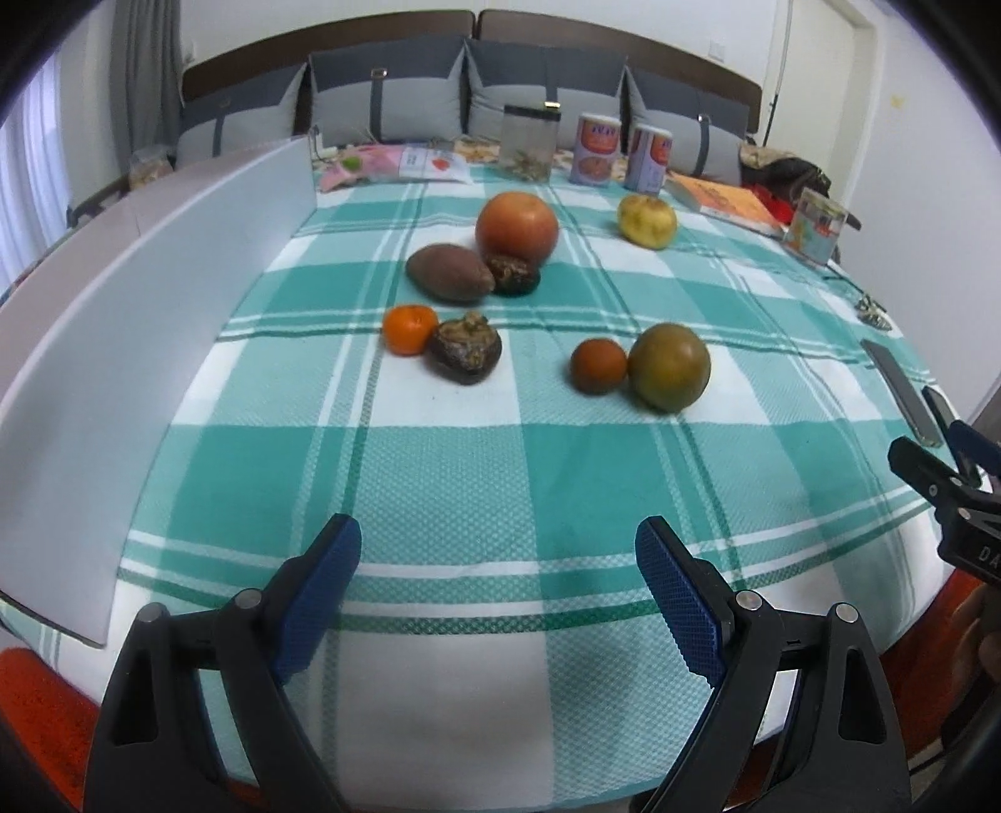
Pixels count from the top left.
**If the robot clears objects from left to right in the image, which does it pick first, the green-brown fruit located at (670, 366) or the dark wrinkled fruit located at (465, 349)?**
the dark wrinkled fruit

**Which way in the image should the yellow fruit located at (646, 221) be dragged so it ends up nearer the dark wrinkled fruit located at (465, 349), left or right?**
left

**In this frame rotated by 180 degrees, is the green-brown fruit located at (670, 366) to the right or left of the big red-orange fruit located at (517, 227)?**
left

**Treating the picture as a map oriented with north at the top, which is further south: the green-brown fruit located at (670, 366) or the big red-orange fruit located at (517, 227)?**
the green-brown fruit

